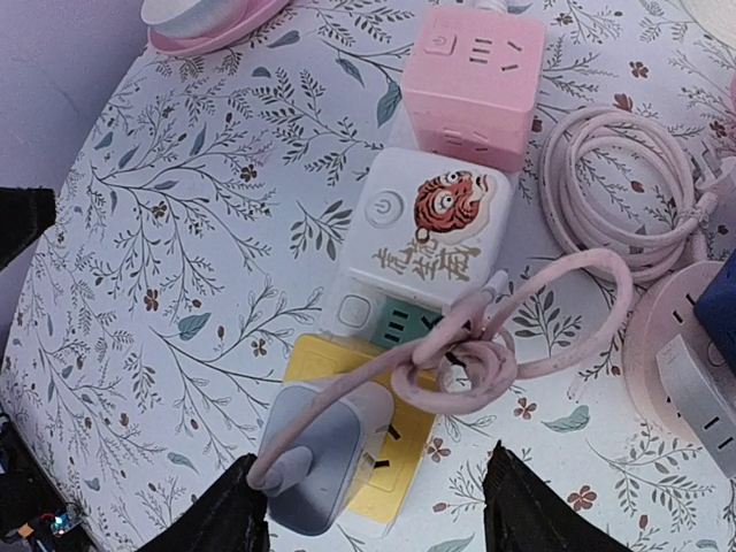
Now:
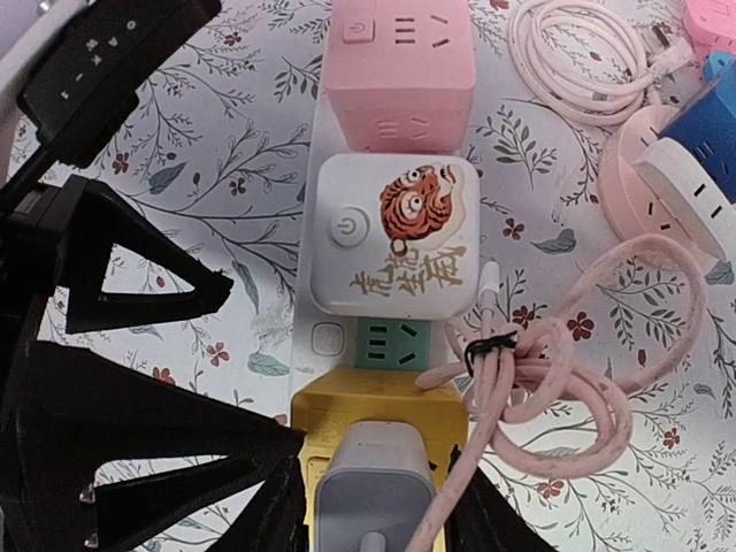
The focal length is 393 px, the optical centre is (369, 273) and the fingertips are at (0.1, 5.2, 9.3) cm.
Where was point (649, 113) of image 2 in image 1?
[689, 276]
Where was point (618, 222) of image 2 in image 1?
[637, 396]
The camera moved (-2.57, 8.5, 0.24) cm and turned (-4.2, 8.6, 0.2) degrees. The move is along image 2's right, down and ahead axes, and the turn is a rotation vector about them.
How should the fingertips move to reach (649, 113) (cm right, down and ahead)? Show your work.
In image 1: (689, 276)
Lens distortion: too large to triangulate
Depth ≈ 18.2 cm
Right of the camera ≈ 16.9 cm
Down from the camera ≈ -9.7 cm
From the fingertips = (right, down, depth) - fingertips = (16.9, -9.7, 18.2) - (0.1, 5.2, 9.3) = (16.8, -14.9, 8.9) cm
Between the fingers? no
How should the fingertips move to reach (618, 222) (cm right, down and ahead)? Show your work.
In image 1: (637, 396)
Lens distortion: too large to triangulate
Depth ≈ 19.4 cm
Right of the camera ≈ 14.3 cm
Down from the camera ≈ -3.0 cm
From the fingertips = (right, down, depth) - fingertips = (14.3, -3.0, 19.4) - (0.1, 5.2, 9.3) = (14.2, -8.2, 10.1) cm
Between the fingers? no
